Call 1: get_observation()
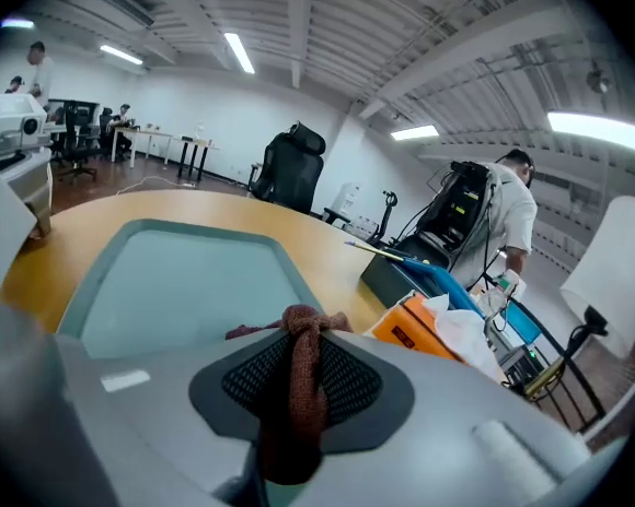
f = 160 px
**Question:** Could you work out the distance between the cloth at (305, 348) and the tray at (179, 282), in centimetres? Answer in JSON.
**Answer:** {"answer_cm": 14.7}

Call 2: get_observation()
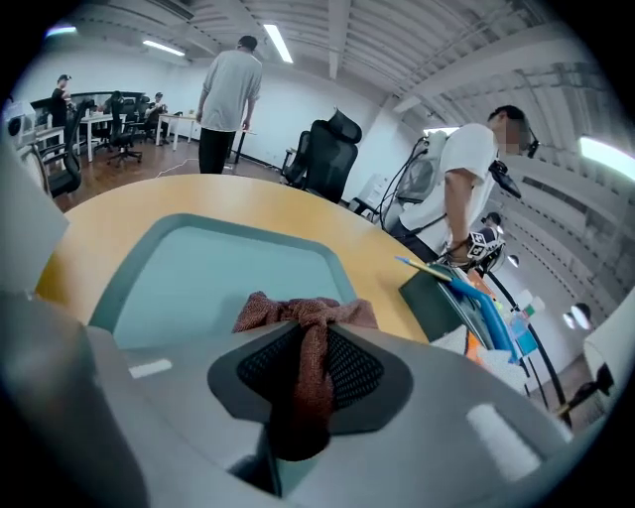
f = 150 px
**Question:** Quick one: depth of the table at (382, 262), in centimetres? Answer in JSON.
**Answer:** {"answer_cm": 32.1}

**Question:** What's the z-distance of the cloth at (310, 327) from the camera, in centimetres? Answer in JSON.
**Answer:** {"answer_cm": 9.9}

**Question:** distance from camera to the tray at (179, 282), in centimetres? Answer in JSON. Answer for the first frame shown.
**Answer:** {"answer_cm": 14.2}

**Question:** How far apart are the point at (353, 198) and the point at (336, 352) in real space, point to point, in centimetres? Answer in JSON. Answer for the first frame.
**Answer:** {"answer_cm": 438.9}

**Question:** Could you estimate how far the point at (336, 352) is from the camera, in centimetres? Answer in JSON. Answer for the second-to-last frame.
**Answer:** {"answer_cm": 8.0}

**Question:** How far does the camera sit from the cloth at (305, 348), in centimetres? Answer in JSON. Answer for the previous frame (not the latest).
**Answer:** {"answer_cm": 9.6}

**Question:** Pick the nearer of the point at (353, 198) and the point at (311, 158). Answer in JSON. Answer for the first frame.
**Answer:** {"answer": "point at (311, 158)"}

